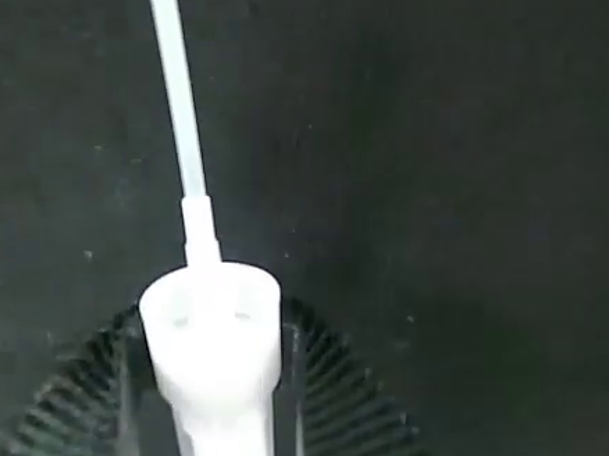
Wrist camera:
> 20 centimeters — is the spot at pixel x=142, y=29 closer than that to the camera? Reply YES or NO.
YES.
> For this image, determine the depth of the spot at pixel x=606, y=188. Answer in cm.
Approx. 14.6 centimeters.
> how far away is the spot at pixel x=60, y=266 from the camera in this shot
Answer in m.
Approx. 0.147 meters.
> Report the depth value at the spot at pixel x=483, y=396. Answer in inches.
Approx. 6.4 inches.
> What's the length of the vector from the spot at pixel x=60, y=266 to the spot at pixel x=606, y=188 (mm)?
Approx. 126 millimeters.
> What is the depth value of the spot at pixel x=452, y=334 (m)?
Approx. 0.157 meters.
